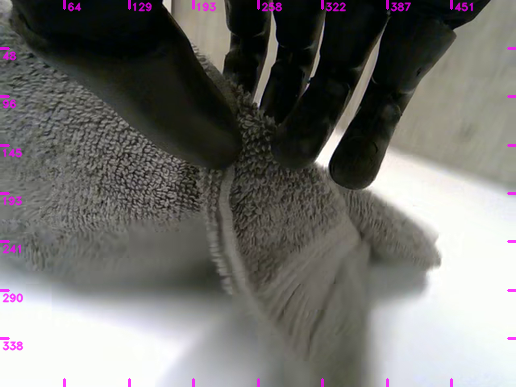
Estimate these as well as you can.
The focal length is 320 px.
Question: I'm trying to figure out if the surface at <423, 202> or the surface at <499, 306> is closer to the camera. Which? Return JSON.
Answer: {"estimate": "surface at <499, 306>"}

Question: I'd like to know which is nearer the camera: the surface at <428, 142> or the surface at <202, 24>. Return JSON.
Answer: {"estimate": "surface at <428, 142>"}

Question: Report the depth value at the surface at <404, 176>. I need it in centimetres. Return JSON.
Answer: {"estimate_cm": 53.7}

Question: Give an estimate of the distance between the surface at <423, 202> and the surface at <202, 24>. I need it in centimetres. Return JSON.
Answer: {"estimate_cm": 70.6}

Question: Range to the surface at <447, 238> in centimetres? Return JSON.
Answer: {"estimate_cm": 39.7}

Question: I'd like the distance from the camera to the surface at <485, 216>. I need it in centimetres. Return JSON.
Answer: {"estimate_cm": 45.1}

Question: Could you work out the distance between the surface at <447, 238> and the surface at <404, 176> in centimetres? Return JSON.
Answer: {"estimate_cm": 16.4}

